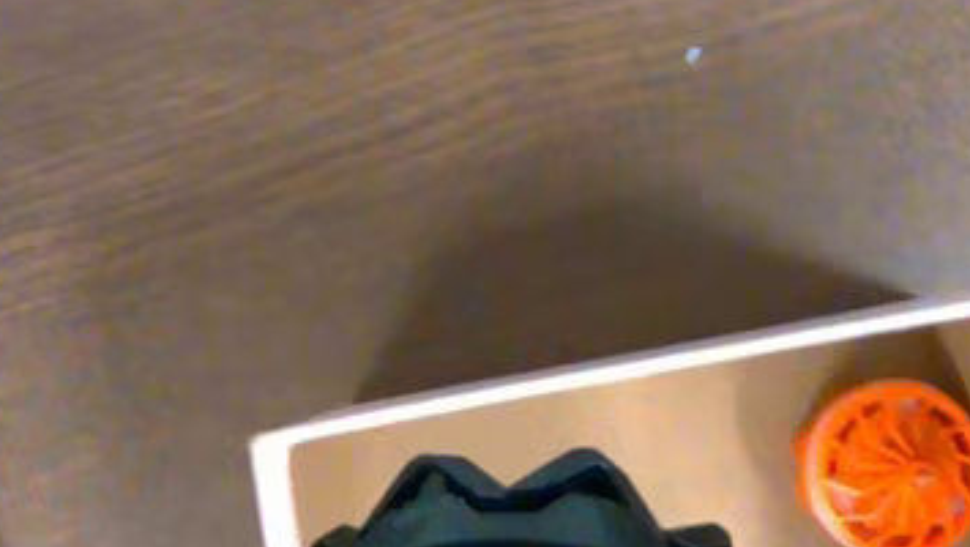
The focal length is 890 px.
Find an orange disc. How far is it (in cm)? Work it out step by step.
Location: (894, 455)
Endpoints: (830, 404), (963, 538)
Size in the image = √((963 − 830)² + (538 − 404)²) = 189 px
Actual size ≈ 5.4 cm
Distance = focal length × actual size / size in the image = 890 × 5.4 / 189 = 25.4 cm
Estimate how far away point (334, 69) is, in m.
0.286
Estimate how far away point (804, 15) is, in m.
0.287
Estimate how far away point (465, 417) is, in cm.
27.7
